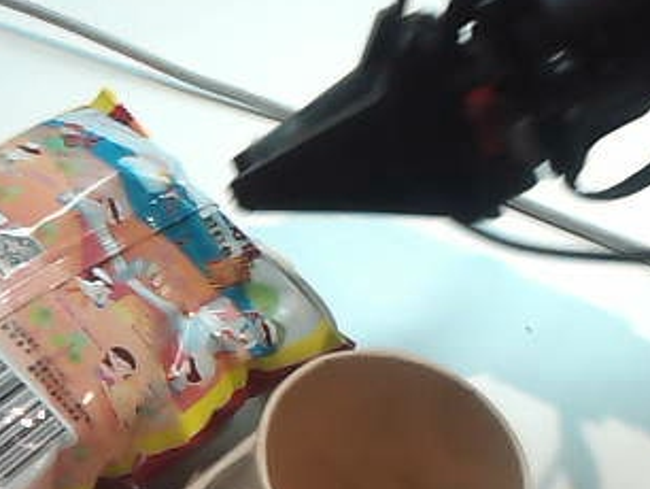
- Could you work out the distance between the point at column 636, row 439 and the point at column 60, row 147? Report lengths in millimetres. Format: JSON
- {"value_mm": 257}
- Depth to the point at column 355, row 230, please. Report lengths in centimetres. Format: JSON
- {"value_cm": 46.4}
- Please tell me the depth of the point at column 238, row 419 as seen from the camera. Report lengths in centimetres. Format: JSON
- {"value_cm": 34.8}
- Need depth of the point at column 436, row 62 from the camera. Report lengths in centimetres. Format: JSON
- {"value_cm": 28.2}
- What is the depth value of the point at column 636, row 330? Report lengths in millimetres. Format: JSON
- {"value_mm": 447}
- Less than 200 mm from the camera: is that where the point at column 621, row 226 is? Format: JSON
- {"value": false}
